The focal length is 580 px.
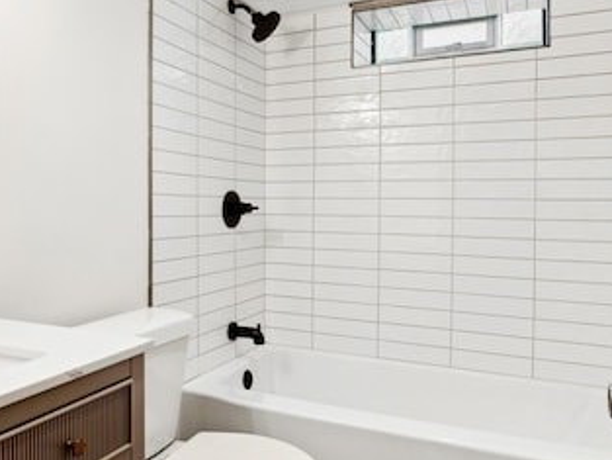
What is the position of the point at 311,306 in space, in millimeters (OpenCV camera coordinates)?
(12, 398, 3090)

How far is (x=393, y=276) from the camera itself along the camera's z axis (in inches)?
115

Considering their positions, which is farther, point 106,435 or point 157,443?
point 157,443

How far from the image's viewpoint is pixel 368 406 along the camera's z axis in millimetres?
2913

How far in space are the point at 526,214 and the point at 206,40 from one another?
162 centimetres

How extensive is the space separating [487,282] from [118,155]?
1.75 metres

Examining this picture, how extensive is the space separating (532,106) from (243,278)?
60.6 inches

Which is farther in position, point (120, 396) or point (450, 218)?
point (450, 218)

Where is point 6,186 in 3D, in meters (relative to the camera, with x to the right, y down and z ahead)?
(-0.85, -0.12, 1.54)

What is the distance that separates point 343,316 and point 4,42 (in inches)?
81.3

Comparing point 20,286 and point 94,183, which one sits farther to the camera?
point 94,183

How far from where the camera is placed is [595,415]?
8.20ft

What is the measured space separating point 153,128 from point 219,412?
1.13 metres

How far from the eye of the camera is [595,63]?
8.48 feet

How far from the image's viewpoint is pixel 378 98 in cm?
291

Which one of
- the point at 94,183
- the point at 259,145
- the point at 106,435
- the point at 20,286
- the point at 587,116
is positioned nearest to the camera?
the point at 106,435

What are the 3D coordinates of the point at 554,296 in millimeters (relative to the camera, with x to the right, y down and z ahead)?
(1046, 282, 2678)

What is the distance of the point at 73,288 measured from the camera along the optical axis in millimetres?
1790

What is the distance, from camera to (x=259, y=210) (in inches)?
121

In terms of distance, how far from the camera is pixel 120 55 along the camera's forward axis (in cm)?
200

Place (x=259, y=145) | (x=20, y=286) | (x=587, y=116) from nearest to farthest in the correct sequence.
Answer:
(x=20, y=286) → (x=587, y=116) → (x=259, y=145)

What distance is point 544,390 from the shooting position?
2.65 m

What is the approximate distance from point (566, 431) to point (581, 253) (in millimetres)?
743
